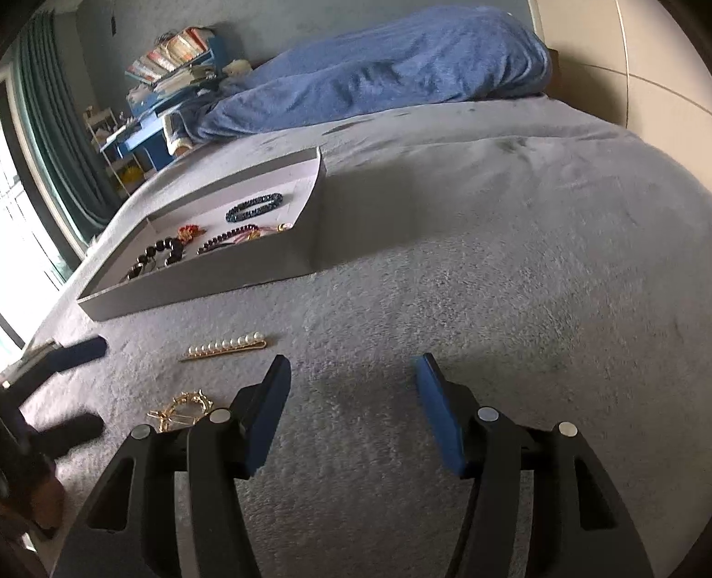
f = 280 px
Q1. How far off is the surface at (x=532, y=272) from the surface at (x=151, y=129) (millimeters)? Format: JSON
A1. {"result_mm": 1808}

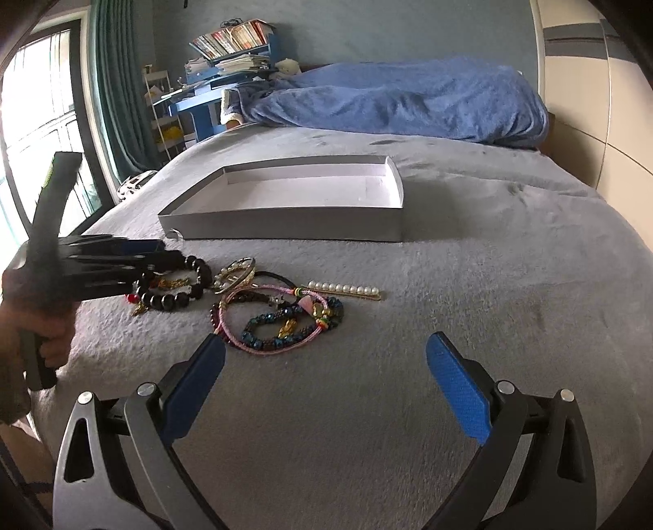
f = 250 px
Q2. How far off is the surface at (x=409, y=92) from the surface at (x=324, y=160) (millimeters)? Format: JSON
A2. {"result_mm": 728}

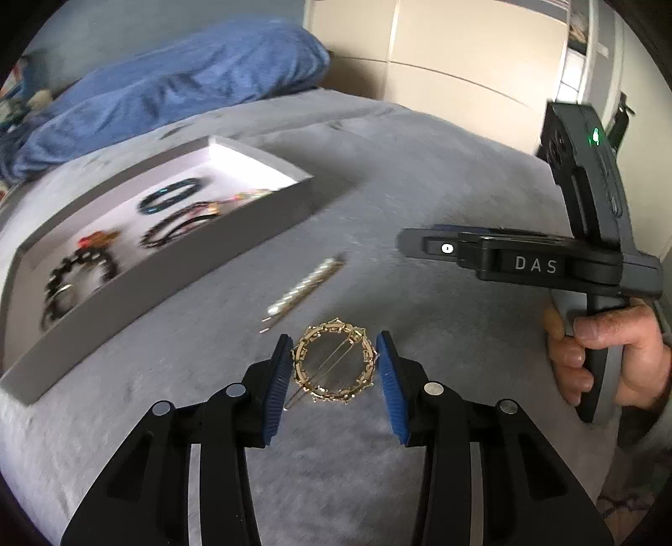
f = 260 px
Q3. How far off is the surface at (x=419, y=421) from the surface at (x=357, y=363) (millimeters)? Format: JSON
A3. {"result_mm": 59}

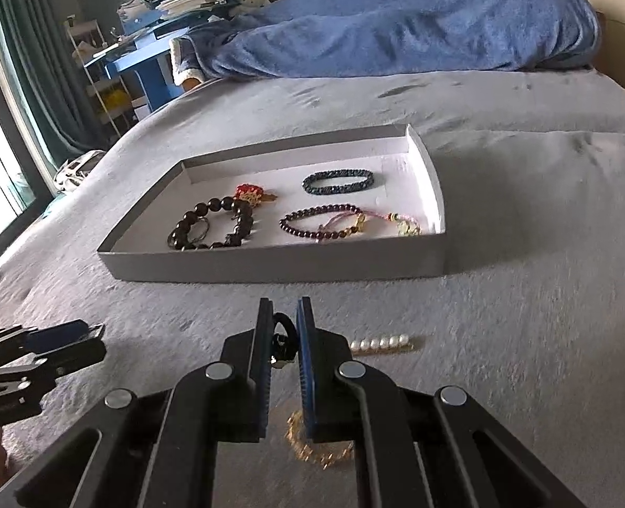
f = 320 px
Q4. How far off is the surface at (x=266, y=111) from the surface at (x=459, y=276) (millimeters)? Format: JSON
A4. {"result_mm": 530}

